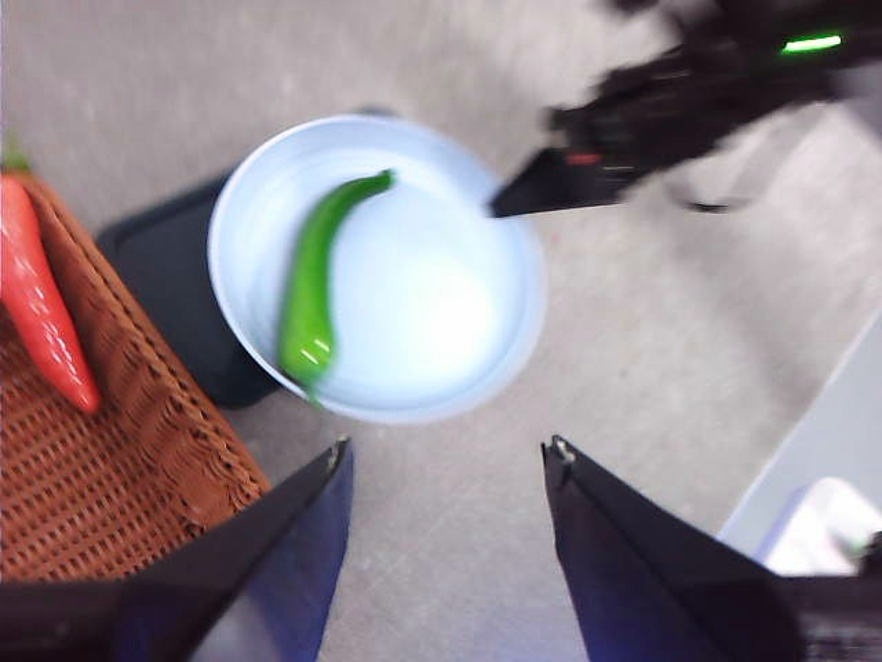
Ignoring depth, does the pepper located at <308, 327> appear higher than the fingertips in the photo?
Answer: Yep.
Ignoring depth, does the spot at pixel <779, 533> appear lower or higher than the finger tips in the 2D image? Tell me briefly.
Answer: In the 2D image, the spot at pixel <779, 533> appears lower than the finger tips.
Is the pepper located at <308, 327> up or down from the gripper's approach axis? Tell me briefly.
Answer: The gripper should go down.
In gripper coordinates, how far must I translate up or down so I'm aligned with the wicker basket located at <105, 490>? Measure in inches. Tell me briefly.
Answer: You'd move 5.3 in down.
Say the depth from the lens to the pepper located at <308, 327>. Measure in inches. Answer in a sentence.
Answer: The camera's distance to the pepper located at <308, 327> comes out to 13.7 in.
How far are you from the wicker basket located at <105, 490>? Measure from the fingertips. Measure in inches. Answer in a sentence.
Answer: The Euclidean distance from the gripper fingertips to the wicker basket located at <105, 490> is 11.8 in.
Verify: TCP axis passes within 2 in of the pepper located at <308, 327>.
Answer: nope
